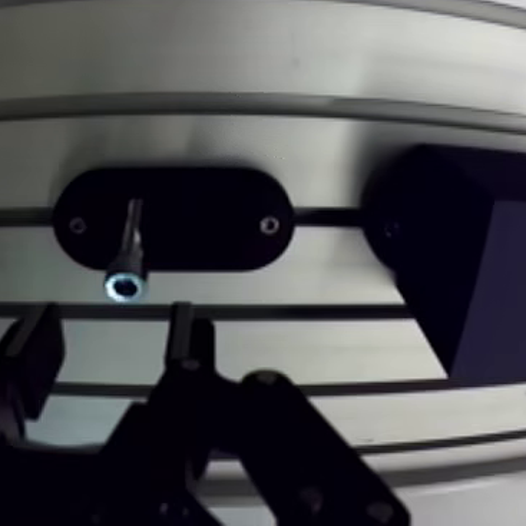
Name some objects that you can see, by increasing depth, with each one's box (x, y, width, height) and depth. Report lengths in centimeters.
1. metal bolt: [300, 487, 24, 28], 9.2 cm
2. metal bolt: [103, 199, 43, 103], 19.7 cm
3. black oval plate: [53, 165, 242, 106], 22.6 cm

